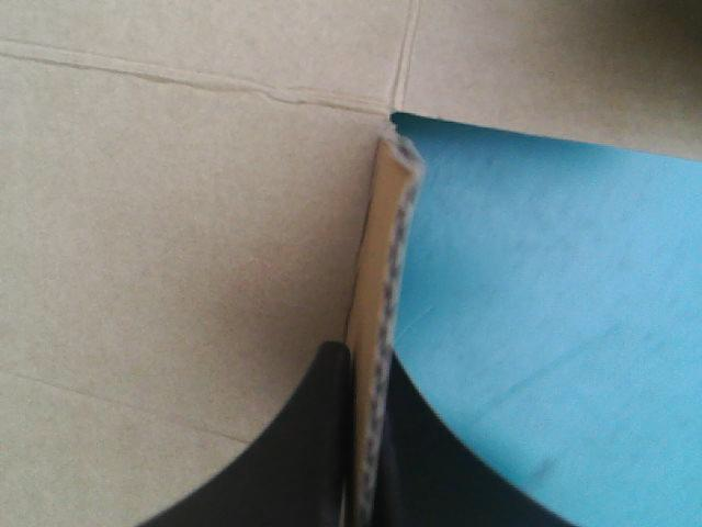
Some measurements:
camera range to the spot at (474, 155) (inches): 7.2
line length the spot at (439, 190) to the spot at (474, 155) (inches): 0.6
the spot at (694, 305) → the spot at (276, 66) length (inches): 6.5
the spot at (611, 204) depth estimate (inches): 7.3
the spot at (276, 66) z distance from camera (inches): 6.7
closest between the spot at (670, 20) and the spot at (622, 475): spot at (670, 20)
